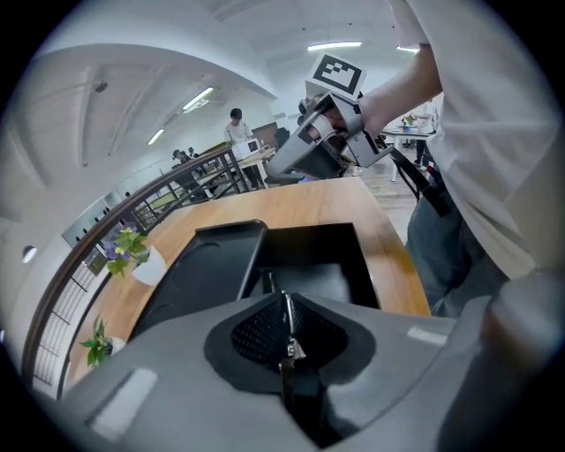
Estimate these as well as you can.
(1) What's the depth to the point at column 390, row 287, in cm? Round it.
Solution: 14 cm
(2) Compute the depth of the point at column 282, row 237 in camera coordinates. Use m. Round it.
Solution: 0.20 m
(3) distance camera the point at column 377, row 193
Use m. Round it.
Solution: 1.62 m
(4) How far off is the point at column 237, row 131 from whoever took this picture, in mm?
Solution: 1928 mm
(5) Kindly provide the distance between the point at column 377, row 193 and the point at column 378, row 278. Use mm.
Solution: 1961 mm
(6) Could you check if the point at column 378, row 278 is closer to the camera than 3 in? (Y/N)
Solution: N
